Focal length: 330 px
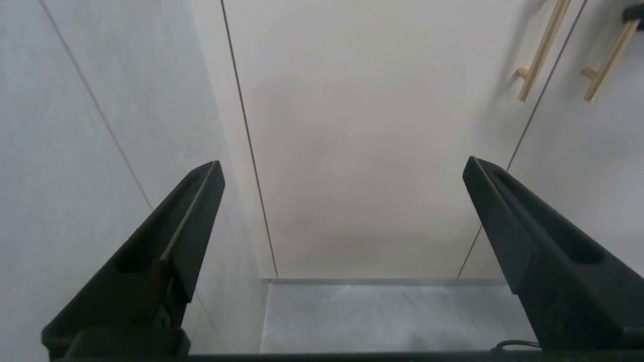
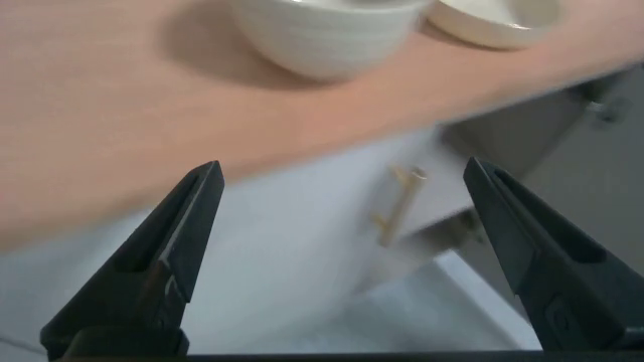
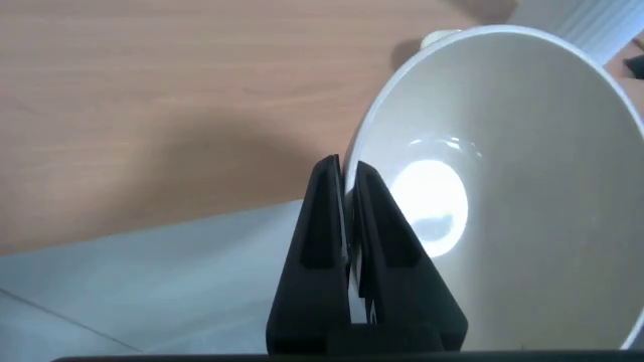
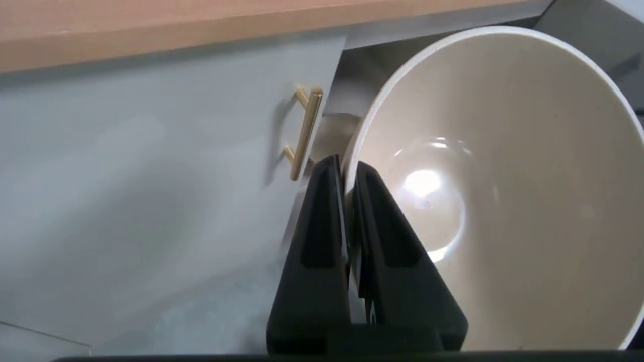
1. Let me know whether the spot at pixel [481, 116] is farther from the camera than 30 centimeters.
No.
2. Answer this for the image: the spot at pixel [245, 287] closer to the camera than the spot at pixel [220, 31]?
No.
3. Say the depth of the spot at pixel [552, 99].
14 centimeters.
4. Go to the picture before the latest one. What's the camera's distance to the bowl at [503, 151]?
16 centimeters.
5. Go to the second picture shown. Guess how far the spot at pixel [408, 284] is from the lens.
90 centimeters.
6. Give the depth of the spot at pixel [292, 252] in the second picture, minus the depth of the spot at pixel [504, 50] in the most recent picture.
26 centimeters.
